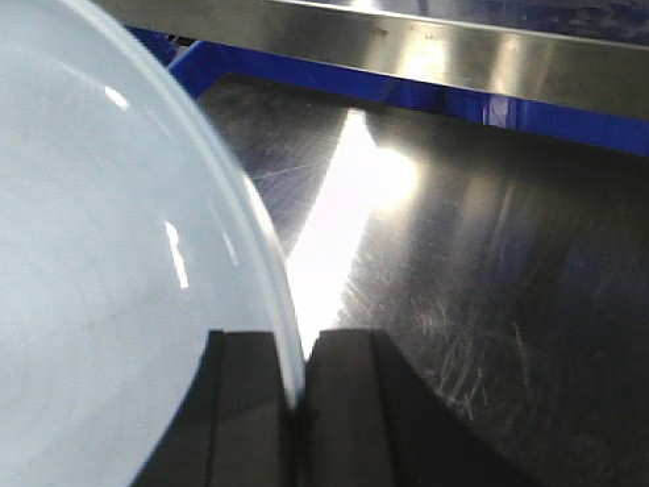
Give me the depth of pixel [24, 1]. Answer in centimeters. Pixel [24, 1] sits about 12.5 cm away.
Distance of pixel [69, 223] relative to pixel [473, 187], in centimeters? Just about 40.9 cm.
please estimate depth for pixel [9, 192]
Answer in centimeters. That's 15.2 cm.
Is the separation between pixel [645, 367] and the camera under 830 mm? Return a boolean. True
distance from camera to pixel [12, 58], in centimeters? Around 13.9 cm.
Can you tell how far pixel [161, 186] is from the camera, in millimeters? Looks like 134 mm.
